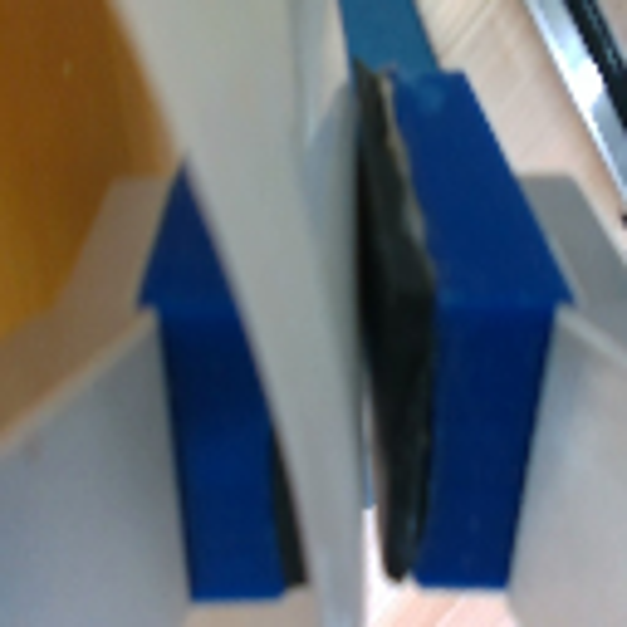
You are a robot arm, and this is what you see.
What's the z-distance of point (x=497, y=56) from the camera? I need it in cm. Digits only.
37.3
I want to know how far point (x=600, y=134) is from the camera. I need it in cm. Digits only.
37.2
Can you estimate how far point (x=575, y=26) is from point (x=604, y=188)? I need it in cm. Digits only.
7.8
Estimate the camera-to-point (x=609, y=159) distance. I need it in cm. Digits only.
37.7
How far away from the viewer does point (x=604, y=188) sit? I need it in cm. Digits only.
39.0
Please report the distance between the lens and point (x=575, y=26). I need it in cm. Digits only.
36.7
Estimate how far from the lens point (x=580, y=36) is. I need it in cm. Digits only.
36.7
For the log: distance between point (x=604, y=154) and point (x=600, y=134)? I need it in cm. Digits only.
1.2
